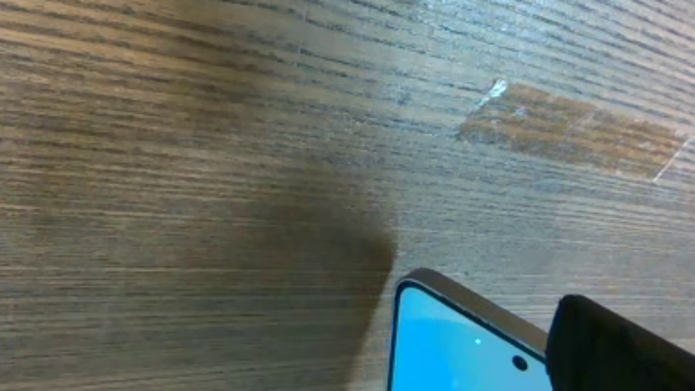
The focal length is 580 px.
(1) Is the phone near (468,384) on the left or right of the gripper as seen in the photo?
Solution: right
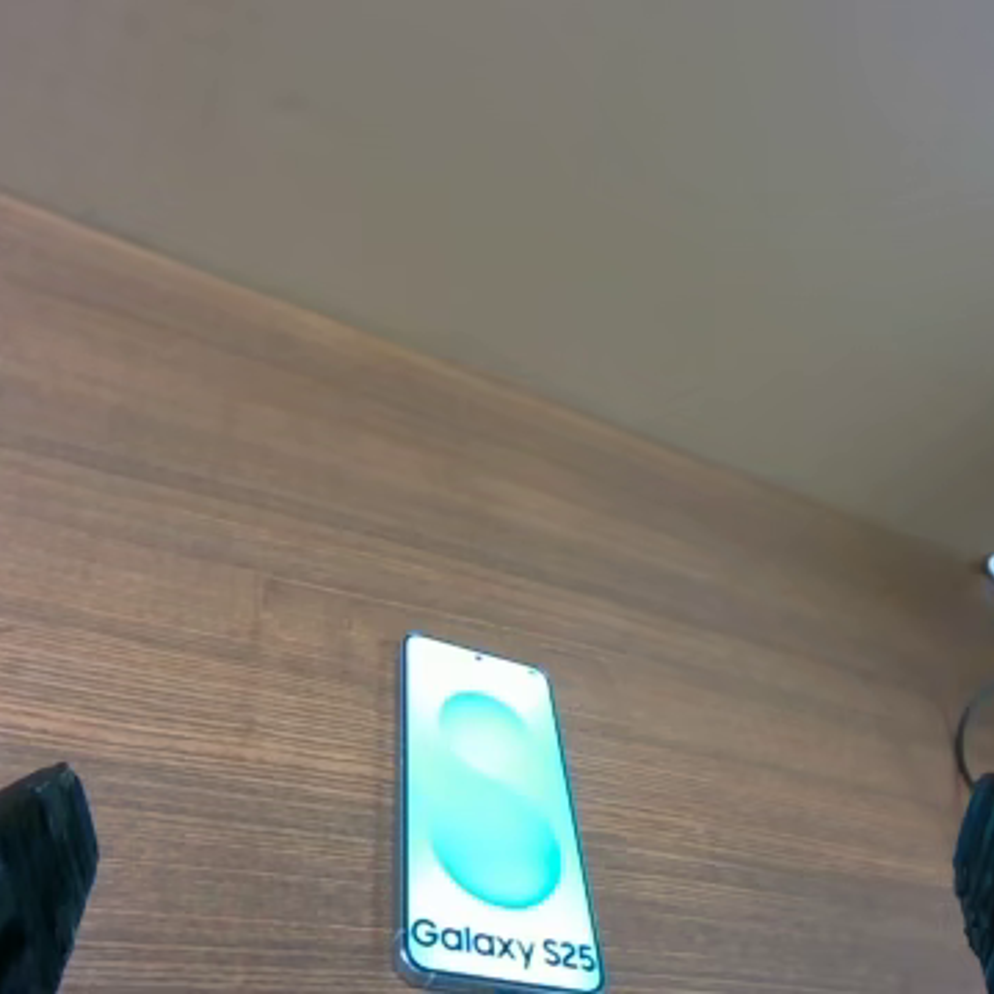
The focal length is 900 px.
(2) Is the phone near (498,934) on the left or right of the gripper as seen in the photo?
Solution: left
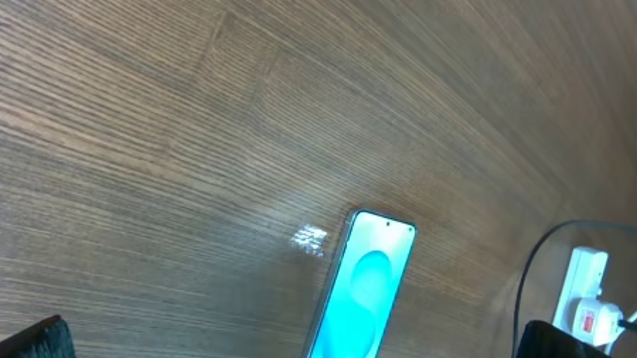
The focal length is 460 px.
(3) Is the phone near (375,249) on the left or right of the gripper as seen in the photo?
Solution: right
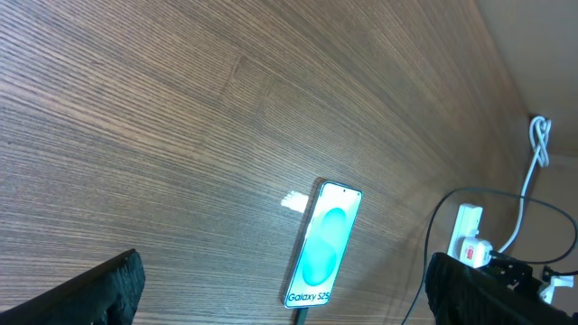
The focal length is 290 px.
(4) Is the phone near (336,206) on the left or right of the gripper as seen in the photo?
Solution: right
